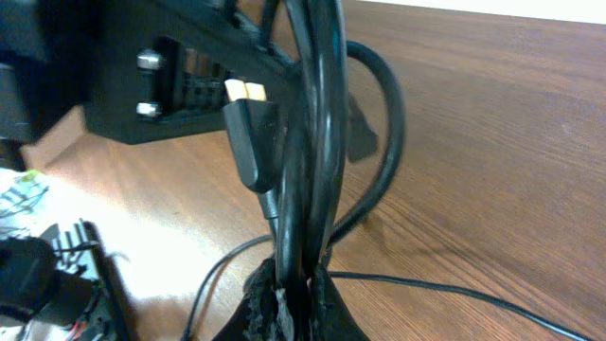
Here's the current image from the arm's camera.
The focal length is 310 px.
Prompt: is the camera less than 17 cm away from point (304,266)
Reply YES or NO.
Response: YES

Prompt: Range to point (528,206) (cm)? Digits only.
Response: 32.4

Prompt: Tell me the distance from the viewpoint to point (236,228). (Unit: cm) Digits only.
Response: 44.9

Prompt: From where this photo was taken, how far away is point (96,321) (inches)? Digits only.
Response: 16.0

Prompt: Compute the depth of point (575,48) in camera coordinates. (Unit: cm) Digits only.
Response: 41.7

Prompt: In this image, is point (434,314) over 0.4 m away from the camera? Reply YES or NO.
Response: NO

